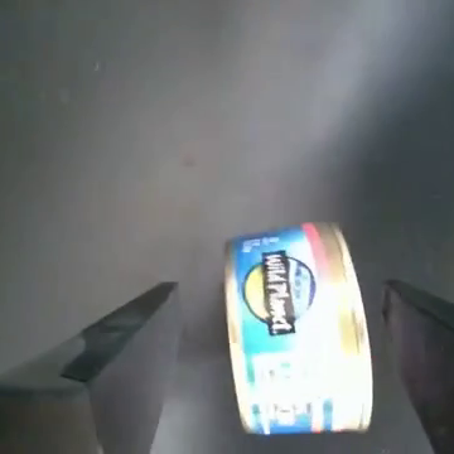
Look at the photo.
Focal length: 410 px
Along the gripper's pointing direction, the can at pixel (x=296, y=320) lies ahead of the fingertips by 10 mm.
